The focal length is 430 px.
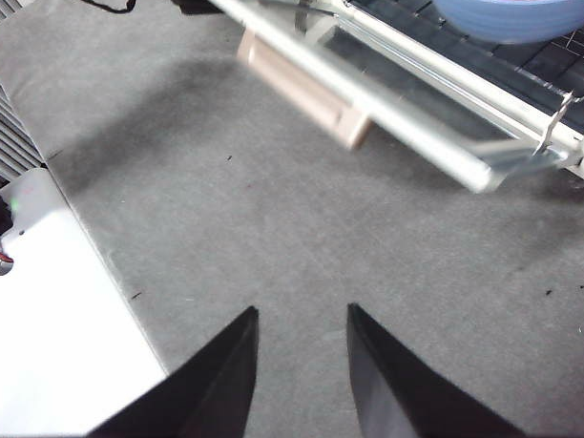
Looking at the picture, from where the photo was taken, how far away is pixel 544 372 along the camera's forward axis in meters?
0.284

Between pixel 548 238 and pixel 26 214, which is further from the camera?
pixel 26 214

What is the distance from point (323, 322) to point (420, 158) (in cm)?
16.9

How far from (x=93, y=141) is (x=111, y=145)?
0.026 meters

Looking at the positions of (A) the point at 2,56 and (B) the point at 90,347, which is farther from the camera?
(A) the point at 2,56

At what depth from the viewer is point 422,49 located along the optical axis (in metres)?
0.377

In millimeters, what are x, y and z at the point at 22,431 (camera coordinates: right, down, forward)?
(-216, 171, 349)

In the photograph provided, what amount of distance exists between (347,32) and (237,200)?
220mm

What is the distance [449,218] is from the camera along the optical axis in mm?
351

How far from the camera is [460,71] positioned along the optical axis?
1.167 feet

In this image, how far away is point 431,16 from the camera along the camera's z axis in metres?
0.353

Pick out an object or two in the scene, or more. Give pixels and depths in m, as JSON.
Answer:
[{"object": "door", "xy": [388, 114], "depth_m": 0.250}, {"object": "blue bowl", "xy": [503, 17], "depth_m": 0.255}]

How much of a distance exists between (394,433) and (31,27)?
768 millimetres

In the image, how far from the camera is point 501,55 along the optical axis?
0.337 meters

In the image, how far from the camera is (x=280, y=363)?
12.87 inches

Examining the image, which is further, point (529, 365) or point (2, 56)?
point (2, 56)

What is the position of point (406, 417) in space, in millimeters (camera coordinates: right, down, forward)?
(19, 33, 72)

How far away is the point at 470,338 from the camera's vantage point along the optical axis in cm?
30.4
